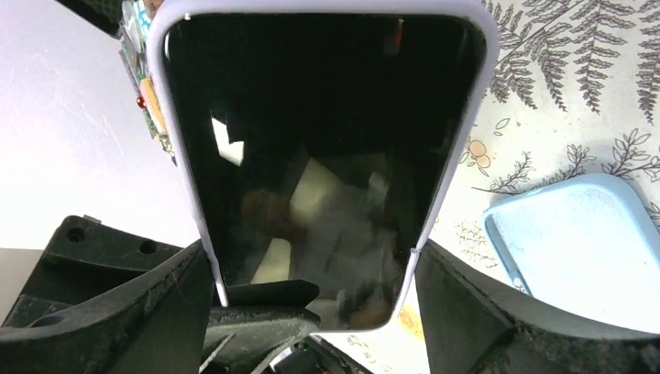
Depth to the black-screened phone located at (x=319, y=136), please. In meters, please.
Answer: 0.099 meters
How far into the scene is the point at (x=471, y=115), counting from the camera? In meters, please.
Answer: 0.094 meters
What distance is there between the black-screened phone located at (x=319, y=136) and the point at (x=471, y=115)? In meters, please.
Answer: 0.036 meters
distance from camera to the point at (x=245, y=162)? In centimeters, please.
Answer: 10.4 centimeters
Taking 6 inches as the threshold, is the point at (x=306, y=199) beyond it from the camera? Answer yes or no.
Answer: no
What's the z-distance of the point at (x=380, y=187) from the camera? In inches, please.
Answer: 4.4 inches
